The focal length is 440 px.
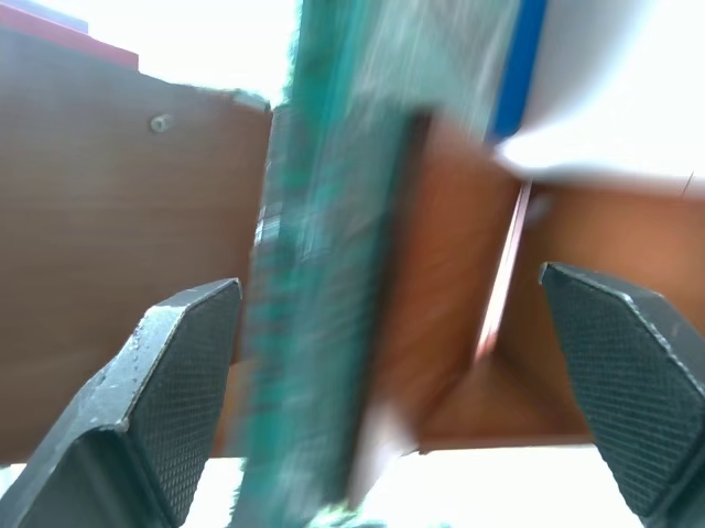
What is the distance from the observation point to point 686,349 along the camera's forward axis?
64 millimetres

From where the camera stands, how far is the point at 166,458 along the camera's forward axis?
0.070 meters

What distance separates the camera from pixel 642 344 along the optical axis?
6.9cm

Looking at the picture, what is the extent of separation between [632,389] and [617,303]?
0.015 metres

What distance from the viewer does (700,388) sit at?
0.192 feet

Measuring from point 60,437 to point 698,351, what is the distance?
93 mm

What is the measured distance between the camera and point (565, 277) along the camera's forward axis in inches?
3.69

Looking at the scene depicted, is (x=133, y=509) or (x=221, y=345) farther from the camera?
(x=221, y=345)

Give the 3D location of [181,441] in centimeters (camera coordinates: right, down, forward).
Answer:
(-2.9, 3.0, 7.4)

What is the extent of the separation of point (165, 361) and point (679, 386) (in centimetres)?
7.6

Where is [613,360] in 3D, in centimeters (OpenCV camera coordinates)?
(4.6, 1.7, 7.7)

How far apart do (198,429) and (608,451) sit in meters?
0.075

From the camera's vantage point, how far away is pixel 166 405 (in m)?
0.069

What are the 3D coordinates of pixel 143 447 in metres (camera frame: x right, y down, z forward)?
(-0.030, 0.027, 0.063)

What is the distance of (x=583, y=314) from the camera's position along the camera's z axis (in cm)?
8.7

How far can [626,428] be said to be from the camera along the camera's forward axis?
0.241 feet

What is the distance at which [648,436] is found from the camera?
0.068 metres

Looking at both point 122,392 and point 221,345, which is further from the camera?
point 221,345

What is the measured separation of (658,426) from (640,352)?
0.037ft
